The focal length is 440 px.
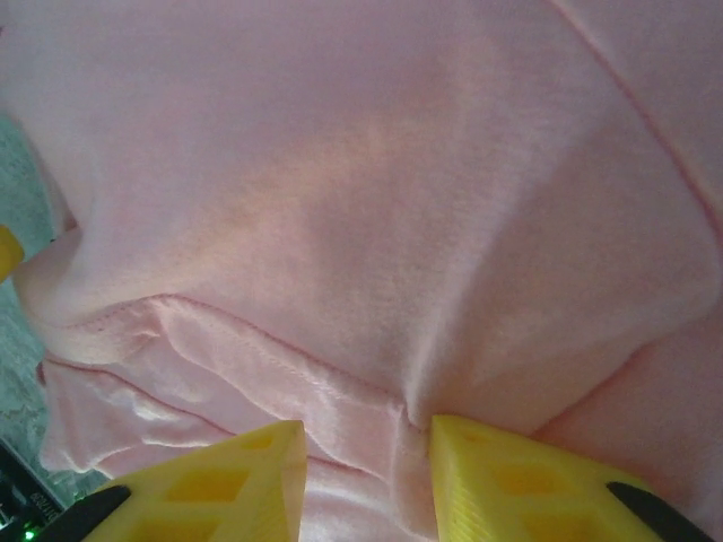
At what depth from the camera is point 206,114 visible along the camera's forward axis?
9.9cm

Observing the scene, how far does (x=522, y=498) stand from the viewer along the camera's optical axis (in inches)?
2.38

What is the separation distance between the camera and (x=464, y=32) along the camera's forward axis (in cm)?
7.3

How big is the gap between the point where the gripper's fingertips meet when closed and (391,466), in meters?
0.016

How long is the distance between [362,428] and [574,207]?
69 mm

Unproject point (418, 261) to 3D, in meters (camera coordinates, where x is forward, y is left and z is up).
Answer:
(0.087, -0.011, 0.002)

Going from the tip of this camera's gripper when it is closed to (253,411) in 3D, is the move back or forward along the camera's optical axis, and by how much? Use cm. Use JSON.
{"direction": "forward", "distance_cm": 3.7}

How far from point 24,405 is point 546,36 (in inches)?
13.54

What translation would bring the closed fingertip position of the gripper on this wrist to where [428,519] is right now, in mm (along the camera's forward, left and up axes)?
(10, -14, -23)

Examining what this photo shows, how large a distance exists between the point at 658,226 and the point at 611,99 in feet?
0.066

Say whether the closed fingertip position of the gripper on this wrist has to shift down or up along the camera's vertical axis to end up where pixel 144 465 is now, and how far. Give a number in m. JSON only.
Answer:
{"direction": "down", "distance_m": 0.045}

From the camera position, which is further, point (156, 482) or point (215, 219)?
point (215, 219)

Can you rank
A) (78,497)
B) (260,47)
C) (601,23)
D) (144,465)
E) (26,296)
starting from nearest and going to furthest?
(601,23) → (260,47) → (26,296) → (144,465) → (78,497)

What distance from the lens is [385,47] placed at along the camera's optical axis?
0.261 ft

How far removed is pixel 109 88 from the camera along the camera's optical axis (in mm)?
111

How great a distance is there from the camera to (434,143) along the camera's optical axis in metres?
0.080

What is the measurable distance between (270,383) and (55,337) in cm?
7.6

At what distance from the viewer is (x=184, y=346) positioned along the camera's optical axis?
0.456 feet

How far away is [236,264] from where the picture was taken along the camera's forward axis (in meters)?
0.111

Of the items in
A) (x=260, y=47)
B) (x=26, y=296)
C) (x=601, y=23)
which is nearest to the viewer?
(x=601, y=23)

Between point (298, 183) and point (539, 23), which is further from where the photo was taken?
point (298, 183)

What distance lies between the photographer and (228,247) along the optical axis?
0.108 metres

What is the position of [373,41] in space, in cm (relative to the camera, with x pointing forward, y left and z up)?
(8.0, -0.2, 4.2)

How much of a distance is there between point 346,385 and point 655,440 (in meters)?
0.062

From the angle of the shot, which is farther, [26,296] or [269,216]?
[26,296]

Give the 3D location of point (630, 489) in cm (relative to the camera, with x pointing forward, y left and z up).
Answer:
(6.2, -3.8, -3.1)
